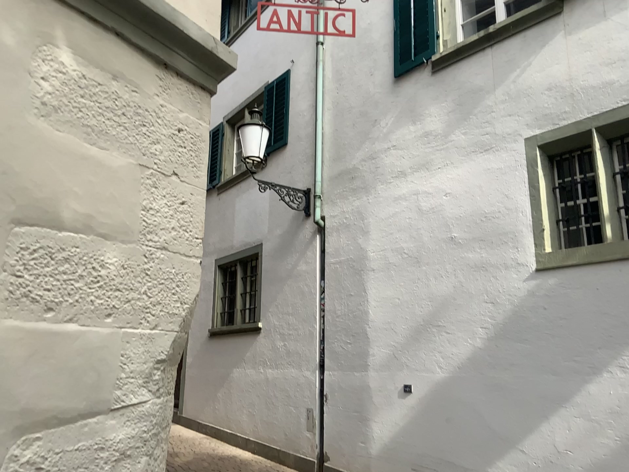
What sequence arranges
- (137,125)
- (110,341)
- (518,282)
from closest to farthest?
(110,341) → (137,125) → (518,282)

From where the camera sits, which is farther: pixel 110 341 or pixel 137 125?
pixel 137 125

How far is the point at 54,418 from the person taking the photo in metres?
1.53

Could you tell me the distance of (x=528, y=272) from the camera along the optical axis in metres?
4.76

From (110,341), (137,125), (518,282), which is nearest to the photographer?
(110,341)

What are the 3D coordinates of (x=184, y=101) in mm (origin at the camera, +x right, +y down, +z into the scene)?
(-507, -549, 2119)

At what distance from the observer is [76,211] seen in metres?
1.65

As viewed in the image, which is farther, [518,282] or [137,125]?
[518,282]

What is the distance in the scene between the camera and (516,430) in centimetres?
466

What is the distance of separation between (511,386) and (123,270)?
4051mm

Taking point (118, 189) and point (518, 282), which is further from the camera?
point (518, 282)

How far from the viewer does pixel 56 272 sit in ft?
5.18

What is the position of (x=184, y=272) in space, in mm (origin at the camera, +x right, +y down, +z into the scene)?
(-480, 140, 2004)

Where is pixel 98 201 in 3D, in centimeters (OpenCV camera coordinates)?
(-70, -11, 172)

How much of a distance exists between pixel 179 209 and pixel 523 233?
3.73m

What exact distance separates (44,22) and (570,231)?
4.30 m

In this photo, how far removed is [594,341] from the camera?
423cm

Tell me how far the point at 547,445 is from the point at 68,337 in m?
4.20

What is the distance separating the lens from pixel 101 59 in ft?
5.88

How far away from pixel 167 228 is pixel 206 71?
0.73 m

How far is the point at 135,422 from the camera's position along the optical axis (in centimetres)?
175

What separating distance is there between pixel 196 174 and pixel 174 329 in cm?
63

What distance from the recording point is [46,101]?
1.61 metres
